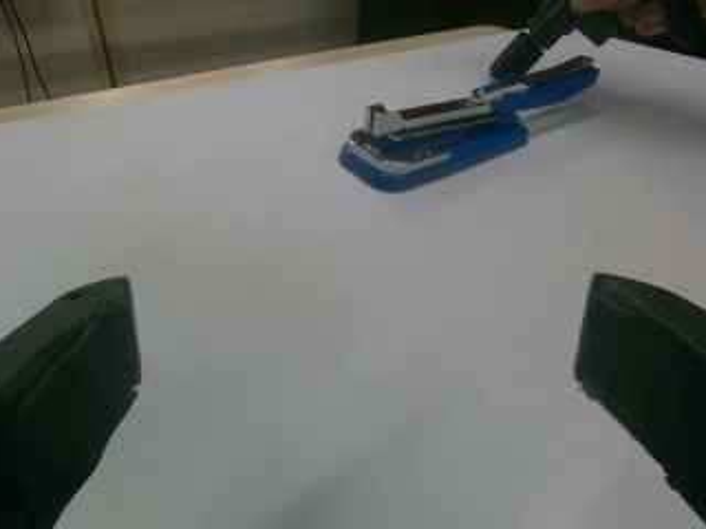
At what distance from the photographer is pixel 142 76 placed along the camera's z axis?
1384 mm

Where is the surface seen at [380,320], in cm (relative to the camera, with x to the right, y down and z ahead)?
(1.1, 2.4, 20.5)

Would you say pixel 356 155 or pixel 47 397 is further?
pixel 356 155

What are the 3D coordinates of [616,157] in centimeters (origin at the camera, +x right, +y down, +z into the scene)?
(17.8, -7.3, 34.2)

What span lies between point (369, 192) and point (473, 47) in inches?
13.06

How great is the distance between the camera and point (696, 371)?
0.071 metres

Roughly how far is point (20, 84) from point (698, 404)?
4.880ft

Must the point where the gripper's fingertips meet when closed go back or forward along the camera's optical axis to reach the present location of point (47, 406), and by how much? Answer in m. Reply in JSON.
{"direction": "back", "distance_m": 0.054}

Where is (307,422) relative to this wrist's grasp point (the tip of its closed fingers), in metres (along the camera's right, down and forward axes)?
(-0.015, 0.047, 0.052)

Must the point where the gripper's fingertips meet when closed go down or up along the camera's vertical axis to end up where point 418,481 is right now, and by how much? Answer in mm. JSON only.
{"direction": "down", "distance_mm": 61}

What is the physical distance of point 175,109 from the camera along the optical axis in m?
0.359

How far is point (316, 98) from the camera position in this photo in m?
0.391

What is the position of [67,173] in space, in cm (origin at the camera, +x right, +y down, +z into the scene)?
(-17.5, -5.6, 27.8)

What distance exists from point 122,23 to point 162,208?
1.318 metres

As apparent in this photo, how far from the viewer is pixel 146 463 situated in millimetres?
148

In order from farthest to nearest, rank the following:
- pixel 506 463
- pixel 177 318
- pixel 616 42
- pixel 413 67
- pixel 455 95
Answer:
pixel 616 42 → pixel 413 67 → pixel 455 95 → pixel 177 318 → pixel 506 463

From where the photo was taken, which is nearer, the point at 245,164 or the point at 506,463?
the point at 506,463

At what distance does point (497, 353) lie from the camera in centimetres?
19.8

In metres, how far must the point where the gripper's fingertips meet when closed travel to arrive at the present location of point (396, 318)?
0.097

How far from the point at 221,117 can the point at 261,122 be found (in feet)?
0.100

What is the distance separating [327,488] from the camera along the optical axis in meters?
0.149

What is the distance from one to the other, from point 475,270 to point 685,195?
0.166 meters

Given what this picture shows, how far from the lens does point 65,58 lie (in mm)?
1219

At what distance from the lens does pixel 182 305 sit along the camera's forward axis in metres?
0.203

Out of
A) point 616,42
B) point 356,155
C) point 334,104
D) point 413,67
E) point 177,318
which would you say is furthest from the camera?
point 616,42

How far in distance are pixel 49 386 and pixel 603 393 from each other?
0.091 m

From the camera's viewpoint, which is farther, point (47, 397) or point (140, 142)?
point (140, 142)
